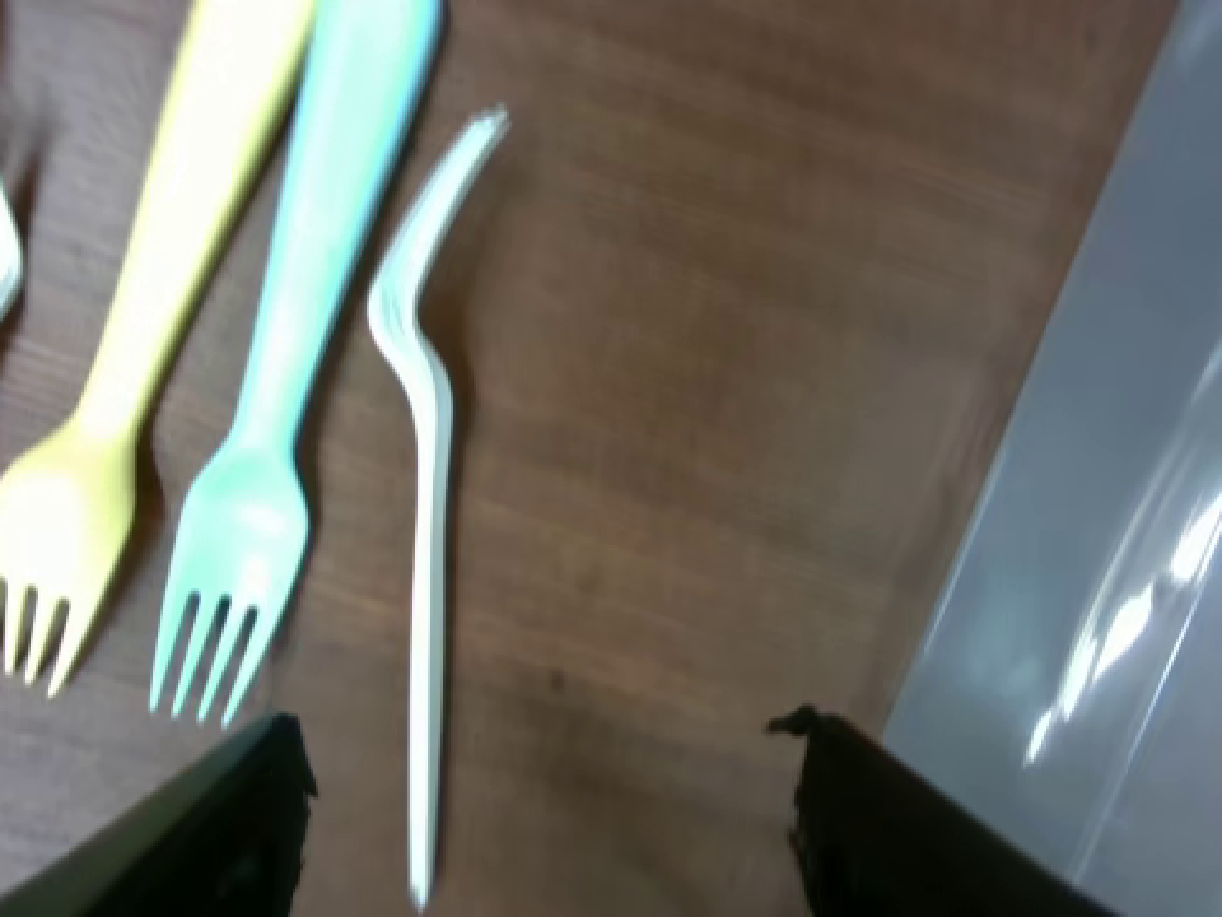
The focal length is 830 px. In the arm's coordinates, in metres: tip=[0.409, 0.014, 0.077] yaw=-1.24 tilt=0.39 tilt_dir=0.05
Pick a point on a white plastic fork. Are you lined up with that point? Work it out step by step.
White plastic fork: pixel (426, 513)
Spot straight below the gripper: (509, 578)
Gap right in the picture ≈ -0.018 m
Gap up in the picture ≈ 0.016 m
Picture right, in the arm's axes = (cos(yaw), sin(yaw)) = (cos(-1.24), sin(-1.24)) = (0.325, -0.946)
Picture up, in the arm's axes = (-sin(yaw), cos(yaw)) = (0.946, 0.325)
Move = gap right × picture right + gap up × picture up = -0.018 × (0.325, -0.946) + 0.016 × (0.946, 0.325) = (0.009, 0.022) m
Goal = tip + move = (0.409, 0.014) + (0.009, 0.022) = (0.418, 0.036) m
Length of the move = √(0.009² + 0.022²) = 0.024 m
Lined up (within 0.02 m)? 0.024 ≥ 0.02, so no
